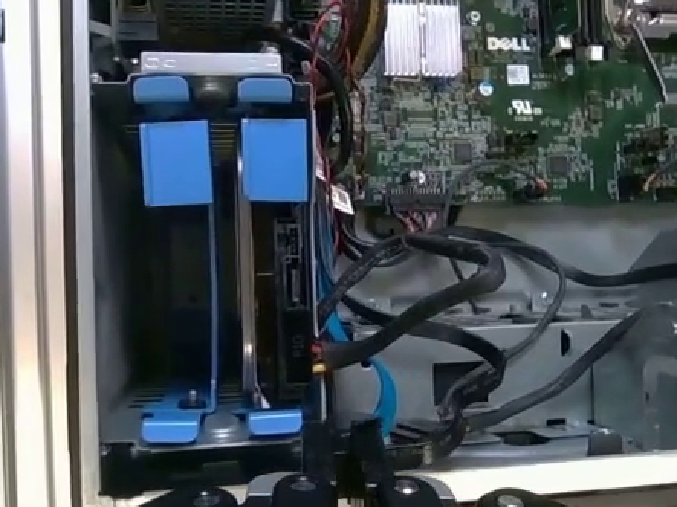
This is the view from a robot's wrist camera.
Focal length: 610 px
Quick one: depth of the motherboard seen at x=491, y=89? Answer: 13.6 inches.
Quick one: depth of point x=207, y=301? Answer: 12.6 inches.
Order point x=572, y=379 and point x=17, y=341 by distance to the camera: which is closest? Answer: Point x=572, y=379.
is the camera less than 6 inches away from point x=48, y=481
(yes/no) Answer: No.
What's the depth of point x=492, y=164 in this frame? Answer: 13.6 inches.
